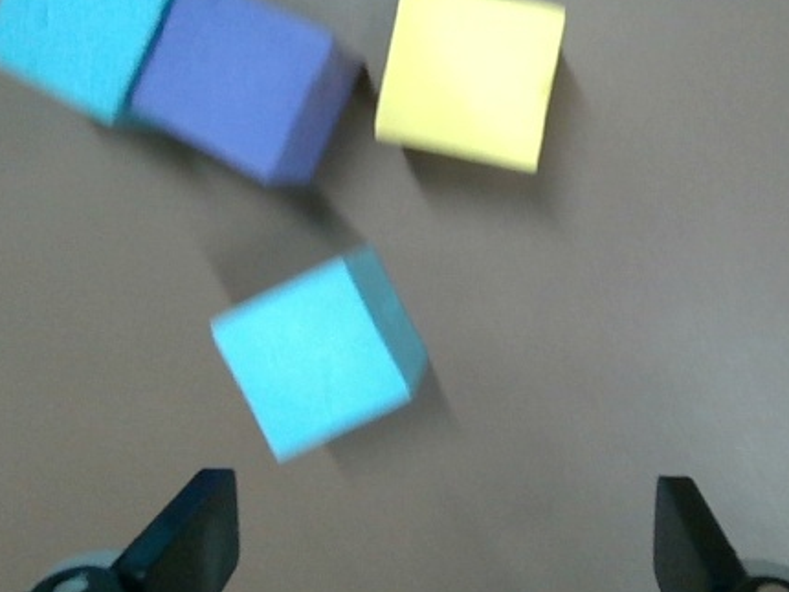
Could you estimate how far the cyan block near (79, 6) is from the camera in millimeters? 264 millimeters
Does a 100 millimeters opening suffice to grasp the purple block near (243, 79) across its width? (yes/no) yes
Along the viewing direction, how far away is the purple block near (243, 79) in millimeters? 266 millimeters
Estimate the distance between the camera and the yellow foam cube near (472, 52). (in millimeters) 261 millimeters
